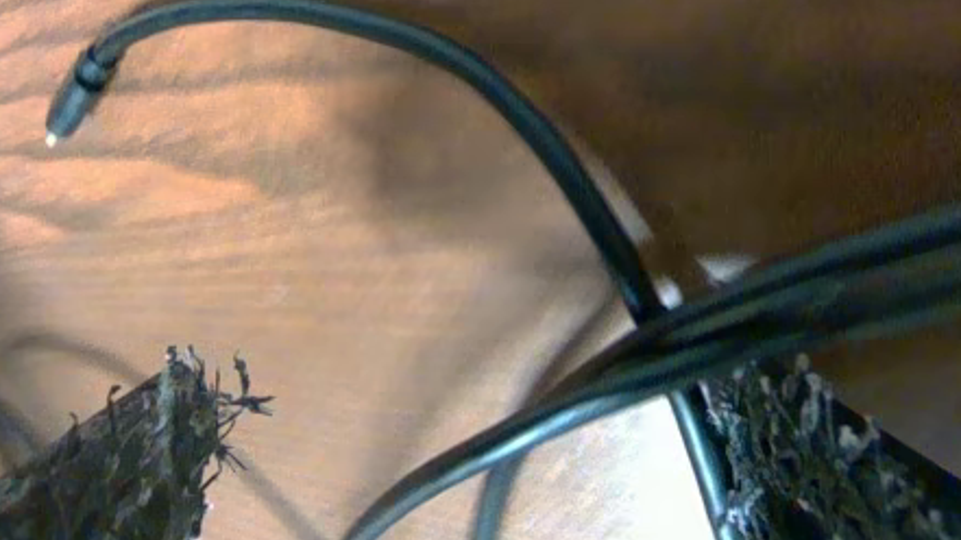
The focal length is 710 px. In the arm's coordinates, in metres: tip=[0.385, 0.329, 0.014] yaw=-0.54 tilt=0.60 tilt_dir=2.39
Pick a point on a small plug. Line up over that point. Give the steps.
Small plug: at (75, 101)
Going straight down, the gripper lands at: (535, 353)
Error right in the picture ≈ -0.122 m
Error up in the picture ≈ 0.026 m
Picture right, in the arm's axes = (cos(yaw), sin(yaw)) = (cos(-0.54), sin(-0.54)) = (0.858, -0.514)
Picture up, in the arm's axes = (-sin(yaw), cos(yaw)) = (0.514, 0.858)
Move = error right × picture right + error up × picture up = -0.122 × (0.858, -0.514) + 0.026 × (0.514, 0.858) = (-0.091, 0.085) m
New position = tip + move = (0.385, 0.329) + (-0.091, 0.085) = (0.294, 0.414) m
Distance to move = √((-0.091)² + 0.085²) = 0.125 m
Lined up already (within 0.02 m)? 0.125 ≥ 0.02, so no
